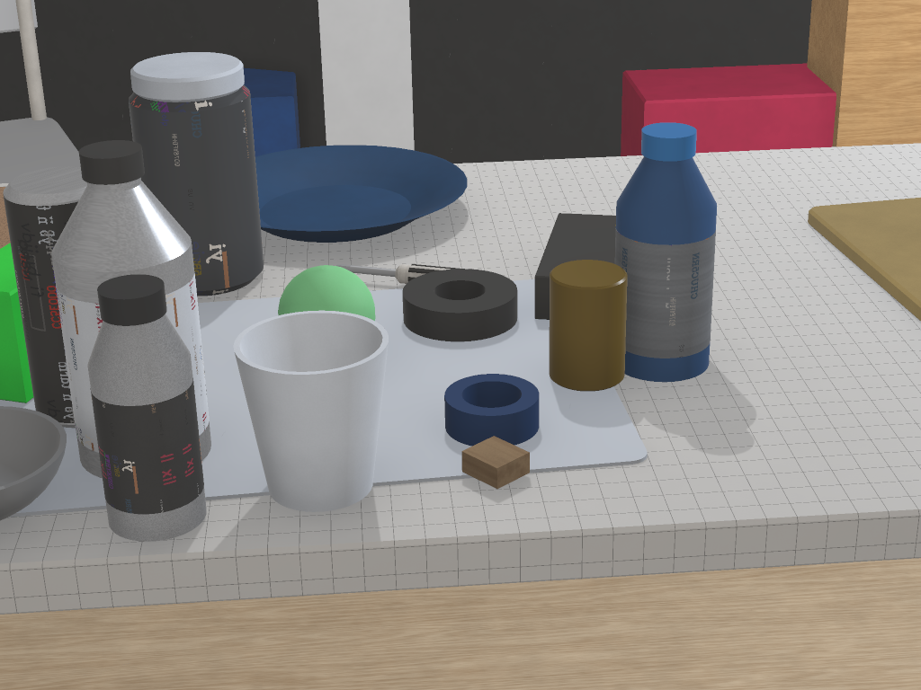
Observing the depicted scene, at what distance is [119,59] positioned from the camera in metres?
3.937

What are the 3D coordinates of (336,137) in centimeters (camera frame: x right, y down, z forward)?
(-27.2, -45.8, 341.1)

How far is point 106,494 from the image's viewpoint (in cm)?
73.6

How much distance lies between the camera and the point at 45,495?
776mm

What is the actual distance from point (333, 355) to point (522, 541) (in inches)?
5.37

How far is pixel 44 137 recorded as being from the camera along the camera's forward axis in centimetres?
290.1

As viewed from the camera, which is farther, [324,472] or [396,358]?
[396,358]

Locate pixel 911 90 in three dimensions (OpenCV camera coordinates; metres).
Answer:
(0.716, -0.405, 2.459)

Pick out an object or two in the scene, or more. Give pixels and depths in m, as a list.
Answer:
- plate (351, 190): 1.189 m
- bottle (666, 258): 0.852 m

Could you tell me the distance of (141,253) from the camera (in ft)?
2.438

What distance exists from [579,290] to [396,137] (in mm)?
2622

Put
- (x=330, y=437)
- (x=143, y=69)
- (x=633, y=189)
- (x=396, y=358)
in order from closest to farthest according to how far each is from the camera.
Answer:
(x=330, y=437)
(x=633, y=189)
(x=396, y=358)
(x=143, y=69)

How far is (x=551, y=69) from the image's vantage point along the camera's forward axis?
138.52 inches

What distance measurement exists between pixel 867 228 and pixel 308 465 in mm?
502

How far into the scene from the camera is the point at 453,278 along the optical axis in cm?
97.6

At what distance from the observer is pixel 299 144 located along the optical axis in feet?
12.538

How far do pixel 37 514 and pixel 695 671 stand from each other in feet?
4.935

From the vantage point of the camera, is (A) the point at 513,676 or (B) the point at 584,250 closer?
(B) the point at 584,250
